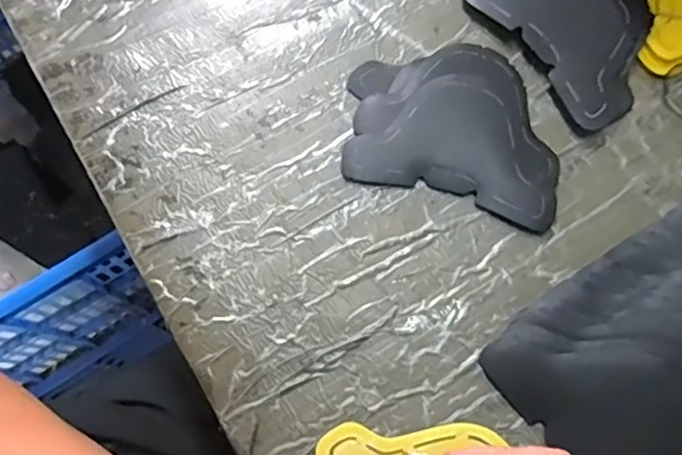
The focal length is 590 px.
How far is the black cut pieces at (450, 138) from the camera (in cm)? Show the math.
Edges: (341, 161), (558, 161)
Real size ≈ 14.5 cm
Size in pixels = 558 - 341 = 217 px
Depth = focal length · real size / size in pixels = 590 · 14.5 / 217 = 39.4 cm
